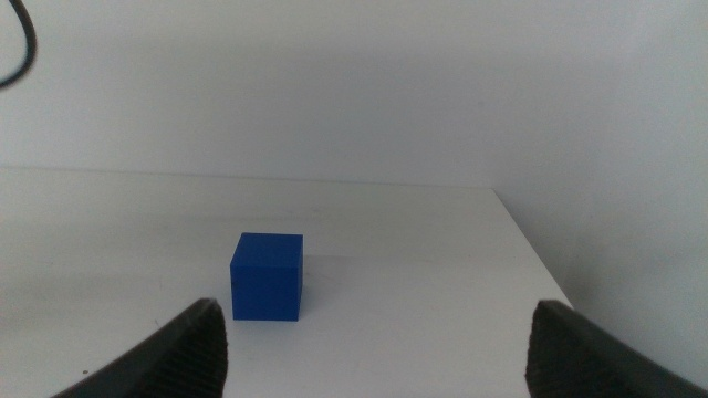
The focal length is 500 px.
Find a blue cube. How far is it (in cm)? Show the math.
Location: (267, 263)
Opposite edges: (266, 233), (266, 320)
Size in pixels = 320 - 233 = 87 px
True size ~ 6.9 cm
Distance = focal length * true size / size in pixels = 500 * 6.9 / 87 = 39.7 cm
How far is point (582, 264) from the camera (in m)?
0.680
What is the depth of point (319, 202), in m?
0.607
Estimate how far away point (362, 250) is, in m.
0.502
